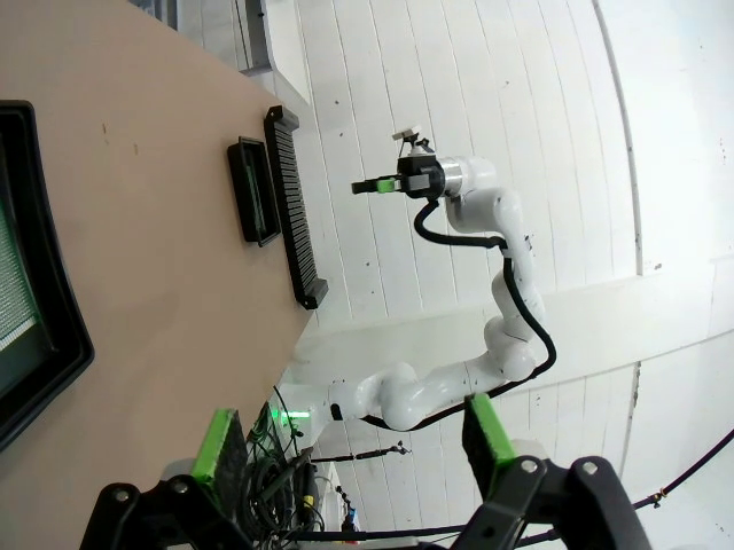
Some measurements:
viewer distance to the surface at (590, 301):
208.4 cm
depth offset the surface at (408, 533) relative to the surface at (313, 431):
-35.0 cm
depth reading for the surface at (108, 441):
27.7 cm
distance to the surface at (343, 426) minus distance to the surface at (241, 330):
180.1 cm
